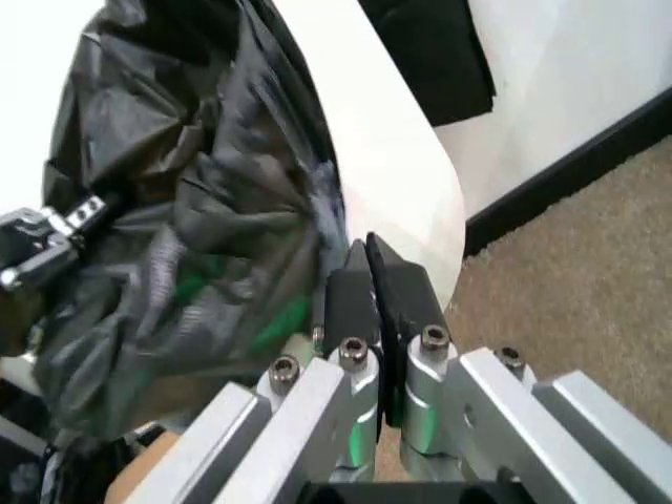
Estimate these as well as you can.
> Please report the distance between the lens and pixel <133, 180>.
About 26 centimetres.
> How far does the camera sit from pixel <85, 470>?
About 79 centimetres.
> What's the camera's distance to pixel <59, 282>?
About 23 centimetres.
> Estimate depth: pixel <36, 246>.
About 22 centimetres.
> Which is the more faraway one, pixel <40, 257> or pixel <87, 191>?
Pixel <87, 191>.
